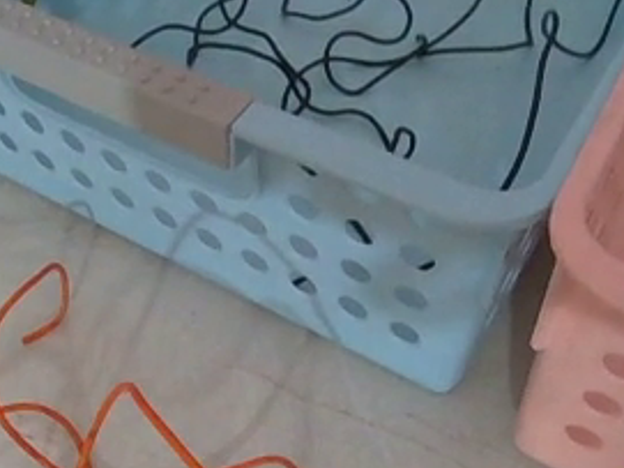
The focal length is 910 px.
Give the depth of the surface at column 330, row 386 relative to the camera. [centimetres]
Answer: roughly 24.4 cm
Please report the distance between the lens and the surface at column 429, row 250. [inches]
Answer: roughly 7.7 in
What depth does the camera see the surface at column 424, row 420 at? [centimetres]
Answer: roughly 23.8 cm
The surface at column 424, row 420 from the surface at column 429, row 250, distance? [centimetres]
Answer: roughly 6.2 cm
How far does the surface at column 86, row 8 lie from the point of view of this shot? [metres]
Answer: roughly 0.343 m
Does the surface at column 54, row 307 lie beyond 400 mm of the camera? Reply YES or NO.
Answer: NO
